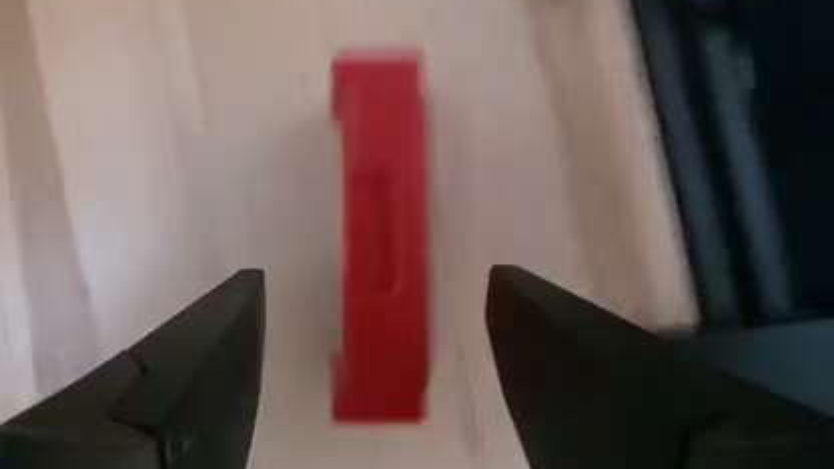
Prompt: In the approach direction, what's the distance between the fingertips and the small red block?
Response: 0.8 cm

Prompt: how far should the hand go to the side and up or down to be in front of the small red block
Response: left: 0.1 cm, up: 0.9 cm

